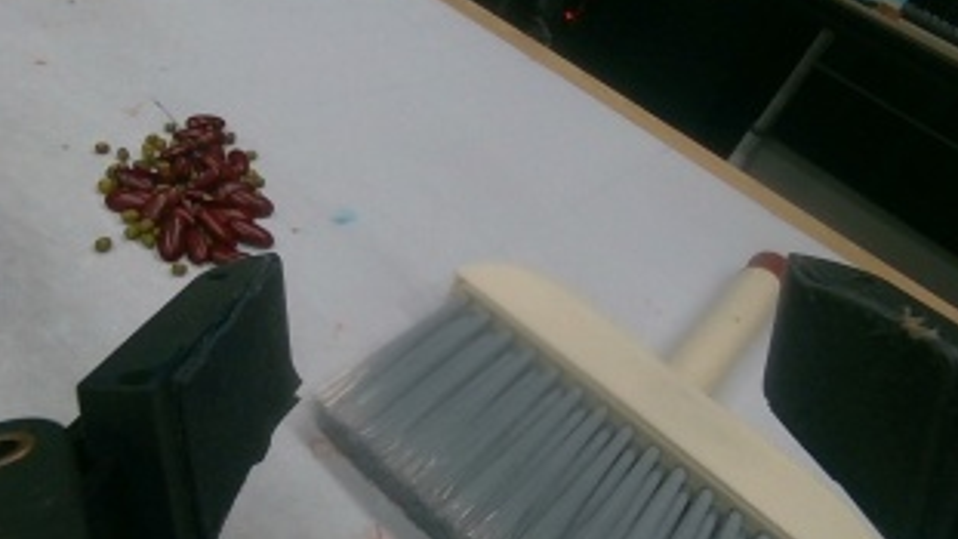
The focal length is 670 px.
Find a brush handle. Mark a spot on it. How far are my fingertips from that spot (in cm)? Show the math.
Where the fingertips would meet: at (529, 312), depth ≈ 11.2 cm
Brush handle: at (737, 315), depth ≈ 27.5 cm
Forward = object depth - fingertip depth = 27.5 - 11.2 = 16.3 cm
Right of the fingertips ≈ 9.9 cm
Down from the fingertips ≈ 1.1 cm
Straight-line distance = √(forward² + right² + down²) = √(16.3² + 9.9² + 1.1²) = 19.1 cm
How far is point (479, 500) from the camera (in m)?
0.172
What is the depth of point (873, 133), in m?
1.487
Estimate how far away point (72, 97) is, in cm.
25.7
